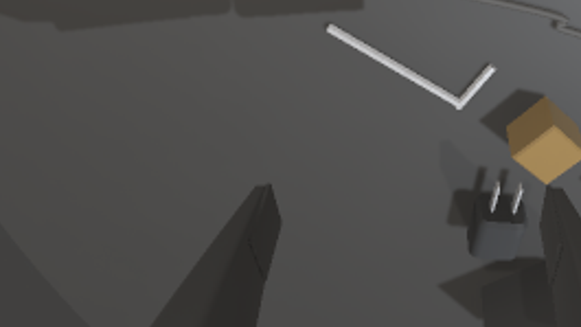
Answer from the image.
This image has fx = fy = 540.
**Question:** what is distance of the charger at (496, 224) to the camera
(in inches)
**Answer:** around 10.9 inches

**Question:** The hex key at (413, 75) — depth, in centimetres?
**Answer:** around 25.1 centimetres

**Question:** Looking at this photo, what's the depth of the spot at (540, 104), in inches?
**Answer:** around 9.6 inches

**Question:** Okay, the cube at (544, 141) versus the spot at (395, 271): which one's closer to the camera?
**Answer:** the cube at (544, 141)

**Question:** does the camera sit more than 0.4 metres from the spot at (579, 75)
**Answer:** no

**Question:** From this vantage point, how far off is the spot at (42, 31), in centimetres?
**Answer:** around 28.9 centimetres

